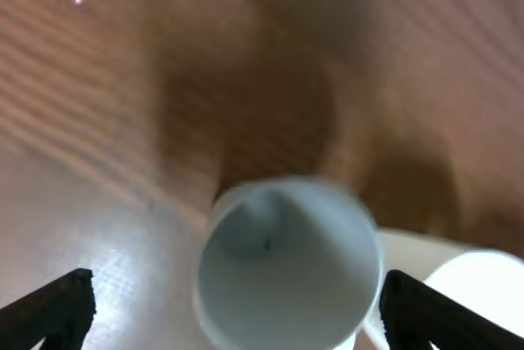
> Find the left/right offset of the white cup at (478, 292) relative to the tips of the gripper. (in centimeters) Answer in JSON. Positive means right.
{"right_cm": 11.5}
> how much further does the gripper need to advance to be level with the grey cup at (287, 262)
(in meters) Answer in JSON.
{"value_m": 0.080}
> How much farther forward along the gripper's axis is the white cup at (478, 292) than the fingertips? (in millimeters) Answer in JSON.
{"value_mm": 36}
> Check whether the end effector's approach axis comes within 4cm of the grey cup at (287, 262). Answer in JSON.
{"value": false}
